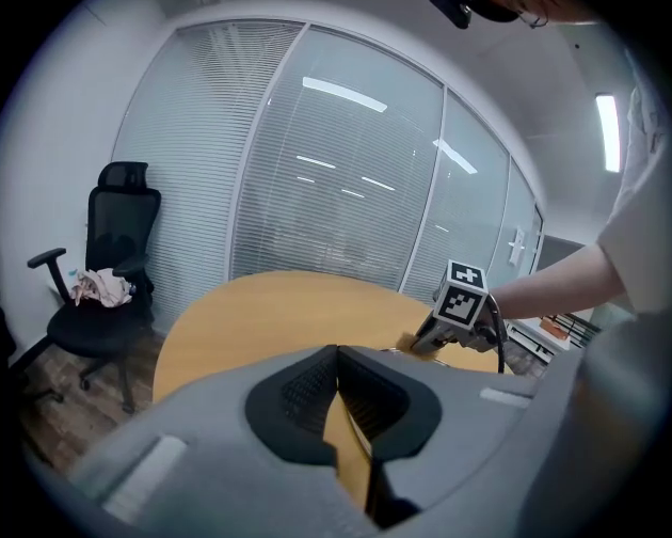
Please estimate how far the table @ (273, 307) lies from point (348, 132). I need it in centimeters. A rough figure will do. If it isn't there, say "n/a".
The distance of the table @ (273, 307) from point (348, 132) is about 93 centimetres.
